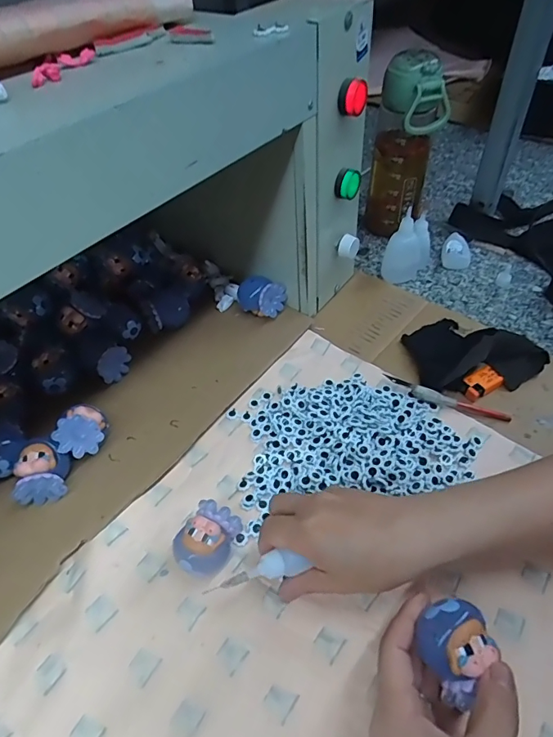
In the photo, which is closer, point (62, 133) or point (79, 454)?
point (62, 133)

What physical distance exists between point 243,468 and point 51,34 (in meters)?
0.335

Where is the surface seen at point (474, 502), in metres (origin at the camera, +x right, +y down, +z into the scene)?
(0.130, 0.088, 0.301)

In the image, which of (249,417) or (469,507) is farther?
(249,417)

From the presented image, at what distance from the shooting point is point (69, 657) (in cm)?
31.1

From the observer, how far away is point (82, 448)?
37.9 cm

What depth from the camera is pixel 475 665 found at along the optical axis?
243mm

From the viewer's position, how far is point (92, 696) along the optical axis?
0.297m

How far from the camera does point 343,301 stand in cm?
53.6

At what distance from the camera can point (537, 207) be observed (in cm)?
65.3

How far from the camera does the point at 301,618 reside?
322 millimetres

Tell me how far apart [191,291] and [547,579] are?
1.382ft

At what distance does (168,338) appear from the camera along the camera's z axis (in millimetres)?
503

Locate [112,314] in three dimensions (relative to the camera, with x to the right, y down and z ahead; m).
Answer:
(-0.170, -0.056, 0.475)

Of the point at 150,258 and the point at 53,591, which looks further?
the point at 150,258

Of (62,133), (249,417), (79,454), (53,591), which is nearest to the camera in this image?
(62,133)

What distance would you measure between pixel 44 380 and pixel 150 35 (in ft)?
0.968

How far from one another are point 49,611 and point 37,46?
0.377 meters

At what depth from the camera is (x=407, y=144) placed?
52.7cm

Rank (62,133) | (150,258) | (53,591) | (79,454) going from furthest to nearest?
(150,258)
(79,454)
(53,591)
(62,133)

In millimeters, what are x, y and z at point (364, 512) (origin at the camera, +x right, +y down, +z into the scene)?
(57, 93, 297)

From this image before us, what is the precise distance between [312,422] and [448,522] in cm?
15.5

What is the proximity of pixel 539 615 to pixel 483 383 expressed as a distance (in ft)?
0.657
